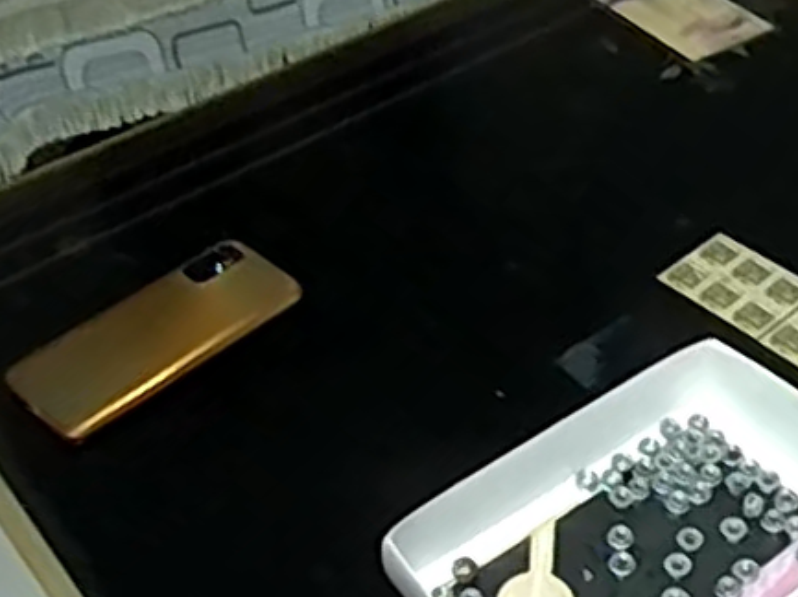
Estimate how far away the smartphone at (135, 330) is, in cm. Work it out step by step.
Edge pixels: (33, 415), (277, 265)
Physical span across the view: about 16.4 cm
Span in the image = sqrt((277 - 33)^2 + (415 - 265)^2) = 286 px
Focal length: about 1080 px
Distance from the camera = focal length * physical span / span in the image = 1080 * 16.4 / 286 = 61.9 cm
